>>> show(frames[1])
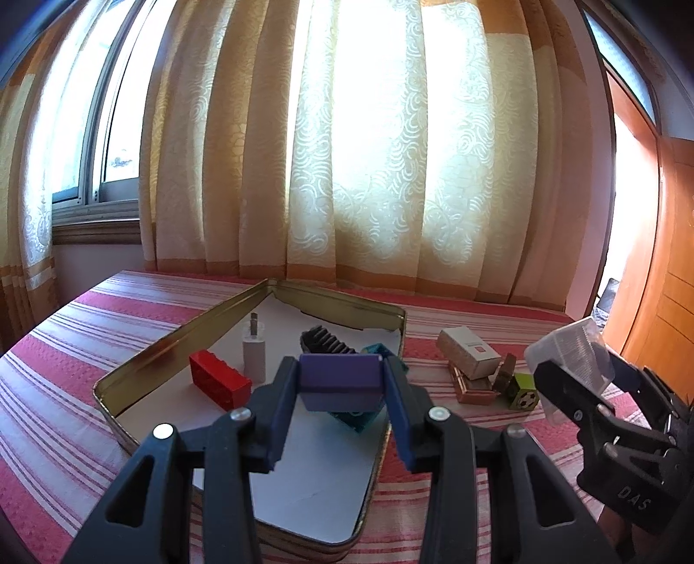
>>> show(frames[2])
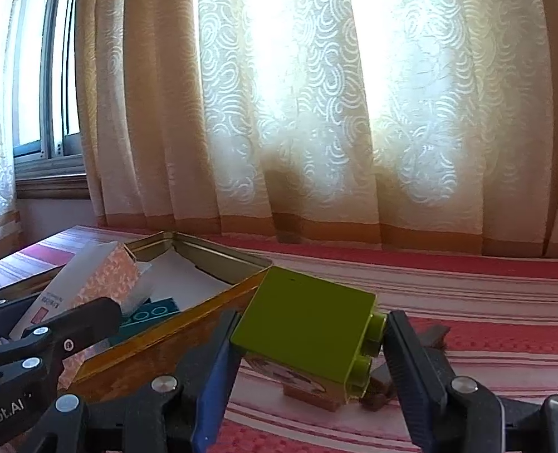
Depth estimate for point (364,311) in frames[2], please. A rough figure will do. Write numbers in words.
four inches
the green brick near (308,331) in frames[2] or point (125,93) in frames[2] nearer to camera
the green brick near (308,331) in frames[2]
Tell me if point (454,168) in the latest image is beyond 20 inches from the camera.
no
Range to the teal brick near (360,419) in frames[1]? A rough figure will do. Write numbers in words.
seven inches
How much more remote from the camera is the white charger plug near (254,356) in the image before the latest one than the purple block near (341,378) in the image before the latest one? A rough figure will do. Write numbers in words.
four inches
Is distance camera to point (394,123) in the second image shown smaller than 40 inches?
yes
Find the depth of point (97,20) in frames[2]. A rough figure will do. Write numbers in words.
twenty inches
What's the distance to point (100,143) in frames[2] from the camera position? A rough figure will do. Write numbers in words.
twenty-four inches
